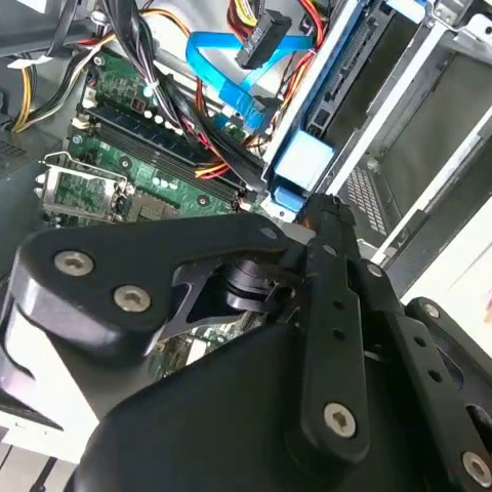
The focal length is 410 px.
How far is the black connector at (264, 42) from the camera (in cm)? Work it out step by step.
Real size ≈ 1.2 cm
Endpoints: (251, 33), (275, 49)
Size in the image = √((275 - 251)² + (49 - 33)²) = 29 px
Distance from the camera = focal length × real size / size in the image = 410 × 1.2 / 29 = 17.0 cm
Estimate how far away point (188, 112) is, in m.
0.283
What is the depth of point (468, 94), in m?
0.257
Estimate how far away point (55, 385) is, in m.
0.065
